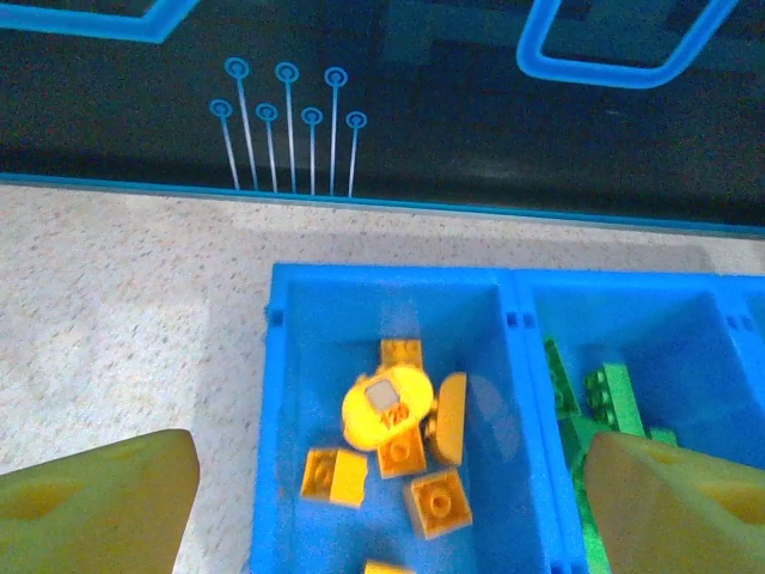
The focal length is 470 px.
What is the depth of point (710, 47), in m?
0.333
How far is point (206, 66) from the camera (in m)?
0.346
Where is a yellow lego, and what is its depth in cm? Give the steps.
Pixel: (336, 471)
Edge pixels: (304, 469), (363, 481)
Size in the image = √((363 − 304)² + (481 − 469)²) = 60 px
Actual size ≈ 4.1 cm
Distance from the camera = focal length × actual size / size in the image = 470 × 4.1 / 60 = 32.1 cm
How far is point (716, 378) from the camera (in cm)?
30.4
